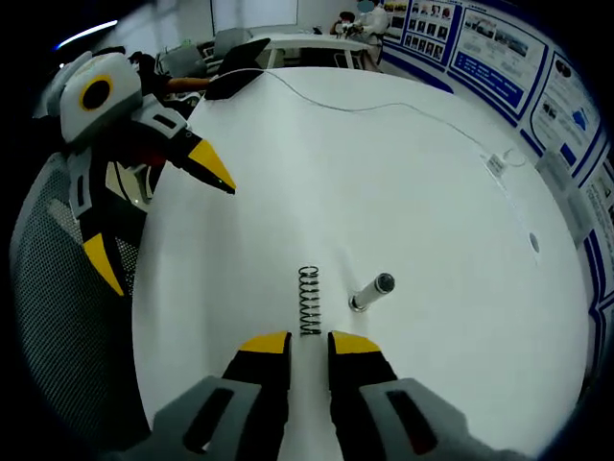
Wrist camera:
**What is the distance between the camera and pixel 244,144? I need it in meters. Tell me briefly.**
Pixel 244,144 lies at roughly 0.243 meters from the camera.

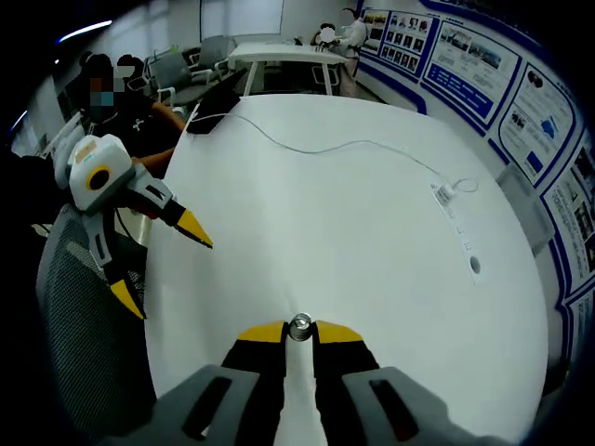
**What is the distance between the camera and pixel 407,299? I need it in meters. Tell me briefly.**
Pixel 407,299 lies at roughly 0.243 meters from the camera.

